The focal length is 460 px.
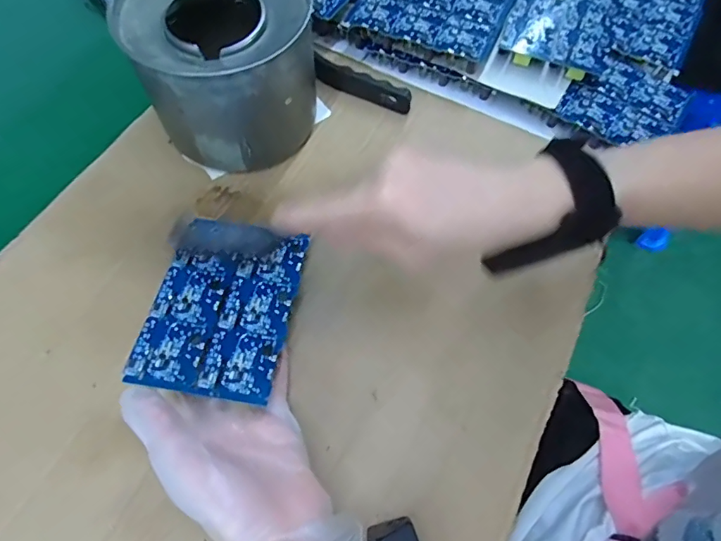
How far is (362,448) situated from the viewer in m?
0.312

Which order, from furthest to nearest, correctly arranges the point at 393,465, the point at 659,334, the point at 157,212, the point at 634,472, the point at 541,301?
1. the point at 659,334
2. the point at 634,472
3. the point at 157,212
4. the point at 541,301
5. the point at 393,465

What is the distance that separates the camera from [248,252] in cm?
34.5

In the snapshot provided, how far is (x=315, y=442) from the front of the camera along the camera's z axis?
30.8 centimetres

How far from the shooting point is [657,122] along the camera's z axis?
41.6 centimetres

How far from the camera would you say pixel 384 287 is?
329mm

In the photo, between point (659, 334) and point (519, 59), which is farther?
point (659, 334)

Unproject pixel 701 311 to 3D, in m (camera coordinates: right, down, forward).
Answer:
(0.776, 0.093, 1.076)

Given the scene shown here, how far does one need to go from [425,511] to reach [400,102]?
33.1 centimetres

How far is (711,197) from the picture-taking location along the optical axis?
0.250m

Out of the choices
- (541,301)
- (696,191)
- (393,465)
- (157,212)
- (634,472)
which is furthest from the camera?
(634,472)

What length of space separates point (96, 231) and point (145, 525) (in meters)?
0.223

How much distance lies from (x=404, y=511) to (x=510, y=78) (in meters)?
0.371

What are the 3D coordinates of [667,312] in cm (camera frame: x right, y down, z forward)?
(72.8, 10.0, 112.2)

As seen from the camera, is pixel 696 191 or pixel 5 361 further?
pixel 5 361

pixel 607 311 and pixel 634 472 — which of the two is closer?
pixel 634 472

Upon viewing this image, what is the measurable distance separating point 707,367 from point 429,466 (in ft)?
3.597

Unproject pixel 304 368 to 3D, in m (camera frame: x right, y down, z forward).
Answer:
(-0.040, 0.070, 0.327)

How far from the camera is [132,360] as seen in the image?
0.298 metres

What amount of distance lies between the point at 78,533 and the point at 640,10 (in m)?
0.651

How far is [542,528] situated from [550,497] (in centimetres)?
3.0

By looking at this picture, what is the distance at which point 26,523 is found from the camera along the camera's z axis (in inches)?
10.95

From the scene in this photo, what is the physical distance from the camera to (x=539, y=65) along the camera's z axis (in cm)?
43.5
